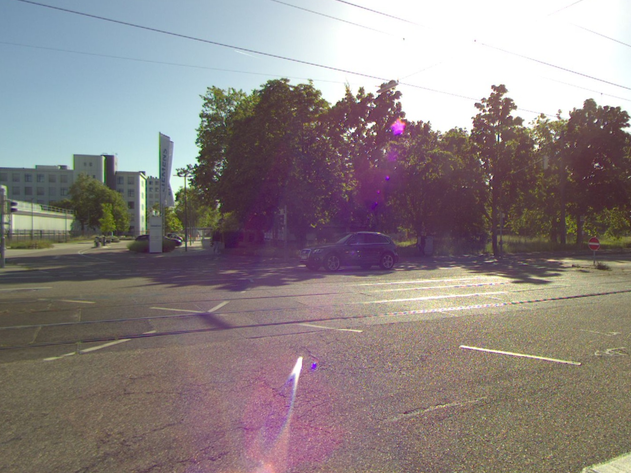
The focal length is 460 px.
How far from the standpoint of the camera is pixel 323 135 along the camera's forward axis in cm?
3382

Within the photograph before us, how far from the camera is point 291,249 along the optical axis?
30991 mm

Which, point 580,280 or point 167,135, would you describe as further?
point 167,135

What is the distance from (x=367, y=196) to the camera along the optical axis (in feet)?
107

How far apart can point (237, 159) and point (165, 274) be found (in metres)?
19.2

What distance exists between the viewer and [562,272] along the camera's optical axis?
15.5 metres

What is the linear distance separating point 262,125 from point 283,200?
534 cm

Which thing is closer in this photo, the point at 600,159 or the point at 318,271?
the point at 318,271

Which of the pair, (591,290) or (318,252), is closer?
(591,290)

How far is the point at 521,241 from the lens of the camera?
37.5 m

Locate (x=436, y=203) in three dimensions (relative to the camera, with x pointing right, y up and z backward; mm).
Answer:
(10694, 2800, -39723)

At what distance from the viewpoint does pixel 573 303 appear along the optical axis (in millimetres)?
9118

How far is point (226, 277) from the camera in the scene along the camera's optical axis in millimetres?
14286

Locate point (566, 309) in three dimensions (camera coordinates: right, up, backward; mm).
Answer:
(4759, -1340, -8316)

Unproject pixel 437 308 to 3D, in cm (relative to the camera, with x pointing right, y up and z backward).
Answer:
(226, -129, -833)

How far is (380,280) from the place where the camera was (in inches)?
522

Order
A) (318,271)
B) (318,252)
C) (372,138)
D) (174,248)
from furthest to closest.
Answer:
1. (174,248)
2. (372,138)
3. (318,252)
4. (318,271)

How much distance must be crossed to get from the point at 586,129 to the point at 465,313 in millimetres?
40439

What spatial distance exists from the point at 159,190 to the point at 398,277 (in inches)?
1284

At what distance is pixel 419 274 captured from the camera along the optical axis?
50.0 ft

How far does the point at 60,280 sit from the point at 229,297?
6.32 m

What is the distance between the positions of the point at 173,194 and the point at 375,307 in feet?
154

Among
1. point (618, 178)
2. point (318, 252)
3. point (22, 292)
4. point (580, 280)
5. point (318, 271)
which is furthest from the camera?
point (618, 178)
